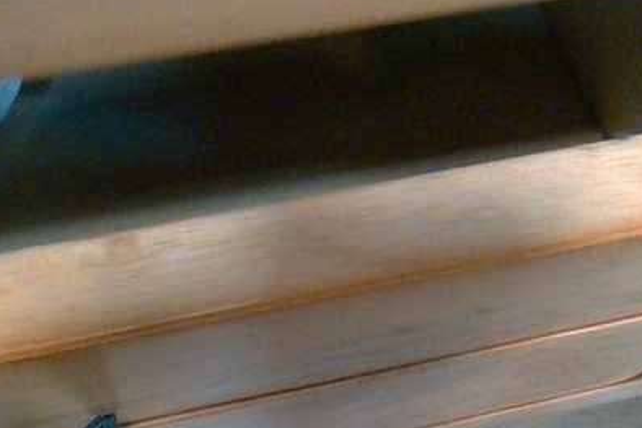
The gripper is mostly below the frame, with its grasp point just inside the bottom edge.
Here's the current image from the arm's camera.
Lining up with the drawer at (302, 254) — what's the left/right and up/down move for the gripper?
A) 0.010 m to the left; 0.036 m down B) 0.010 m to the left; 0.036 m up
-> B
